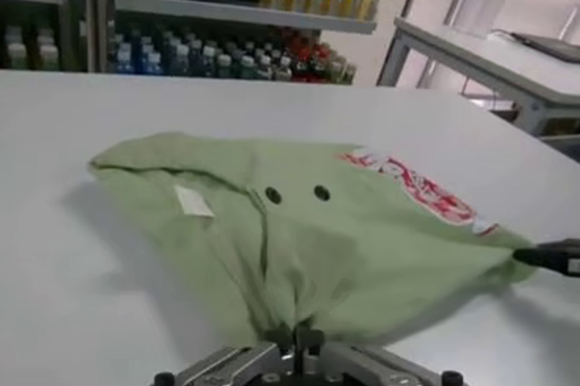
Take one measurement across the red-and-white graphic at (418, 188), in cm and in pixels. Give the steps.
Physical size ≈ 13.9 cm
Endpoints: (356, 150), (488, 232)
Size in pixels = √((488 - 356)² + (232 - 150)²) = 155 px
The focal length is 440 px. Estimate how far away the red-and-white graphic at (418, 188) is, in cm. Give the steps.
Depth = focal length · physical size / size in pixels = 440 · 13.9 / 155 = 39.5 cm
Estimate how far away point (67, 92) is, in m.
0.440
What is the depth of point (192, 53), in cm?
127.2
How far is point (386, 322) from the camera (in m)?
0.271
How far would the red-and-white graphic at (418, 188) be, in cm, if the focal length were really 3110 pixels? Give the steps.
Depth = focal length · physical size / size in pixels = 3110 · 13.9 / 155 = 278.9 cm
